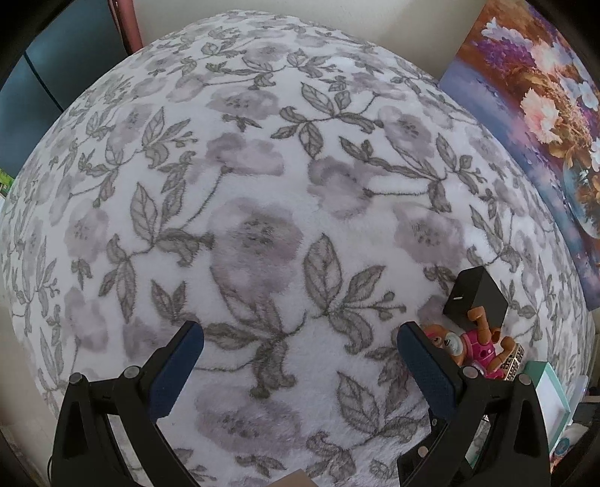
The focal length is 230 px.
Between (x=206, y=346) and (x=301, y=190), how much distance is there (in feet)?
0.412

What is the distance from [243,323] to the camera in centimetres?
13.8

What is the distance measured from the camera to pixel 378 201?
165 millimetres

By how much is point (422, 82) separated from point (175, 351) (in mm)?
398

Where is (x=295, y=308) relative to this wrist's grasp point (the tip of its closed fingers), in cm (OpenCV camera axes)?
(-0.2, -0.2, 1.2)

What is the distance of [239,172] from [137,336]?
0.145m

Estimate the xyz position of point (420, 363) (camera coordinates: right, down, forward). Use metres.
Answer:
(0.052, 0.046, 0.082)

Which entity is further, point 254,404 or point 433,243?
point 433,243

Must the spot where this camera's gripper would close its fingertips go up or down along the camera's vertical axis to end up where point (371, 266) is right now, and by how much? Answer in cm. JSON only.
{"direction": "up", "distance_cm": 2.8}

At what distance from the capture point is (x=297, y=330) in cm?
14.0

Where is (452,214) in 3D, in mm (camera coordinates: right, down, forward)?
(137, -38, 170)

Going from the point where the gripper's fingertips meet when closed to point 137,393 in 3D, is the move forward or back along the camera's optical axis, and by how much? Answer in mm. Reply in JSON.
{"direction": "back", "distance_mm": 80}

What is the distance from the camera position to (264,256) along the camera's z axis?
0.149 m

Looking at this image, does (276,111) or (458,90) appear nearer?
(276,111)

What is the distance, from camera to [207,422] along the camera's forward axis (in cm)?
11.9

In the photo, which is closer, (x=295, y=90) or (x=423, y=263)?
(x=423, y=263)

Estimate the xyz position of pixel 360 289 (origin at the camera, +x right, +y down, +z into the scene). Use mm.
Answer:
(41, 21, 149)

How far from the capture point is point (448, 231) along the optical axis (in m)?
0.162

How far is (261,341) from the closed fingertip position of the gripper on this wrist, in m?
0.030

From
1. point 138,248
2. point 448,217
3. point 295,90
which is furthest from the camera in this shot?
point 295,90

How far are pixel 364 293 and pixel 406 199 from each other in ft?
0.281

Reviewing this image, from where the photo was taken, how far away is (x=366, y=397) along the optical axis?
0.433 feet

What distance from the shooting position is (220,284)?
0.467 ft

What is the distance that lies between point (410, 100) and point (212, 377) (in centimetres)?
33.9

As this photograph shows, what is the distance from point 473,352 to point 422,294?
0.060 meters

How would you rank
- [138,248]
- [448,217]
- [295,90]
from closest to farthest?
[138,248]
[448,217]
[295,90]

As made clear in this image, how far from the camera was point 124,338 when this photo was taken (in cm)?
12.6
